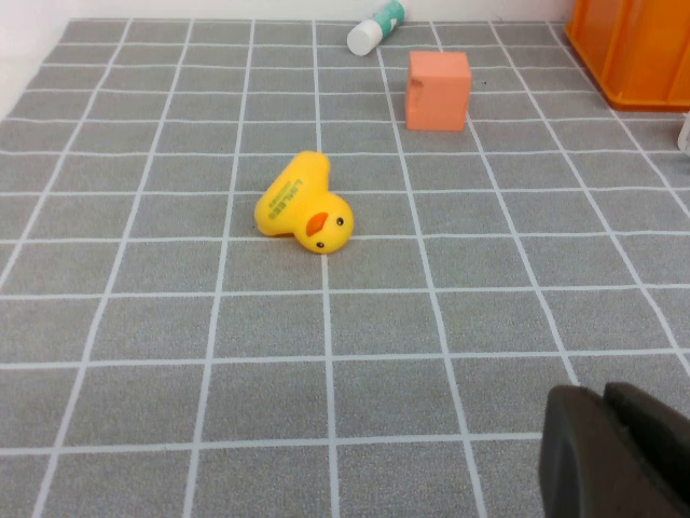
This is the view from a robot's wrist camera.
is the point at (54,389) more distant from the lens than the point at (359,54)
Yes or no? No.
Between the point at (481,499) and the point at (192,359), which is further from where the shot was taken? The point at (192,359).
What's the distance to the point at (504,218) from the camera position? 13.6 inches.
Which is farther away in this picture, the point at (90,360) or the point at (608,128)? The point at (608,128).
How far apart are the point at (54,389) and the point at (481,499) in real space, point to point? 6.6 inches.
What distance separates the point at (90,360) from the point at (359,54)? 12.8 inches.
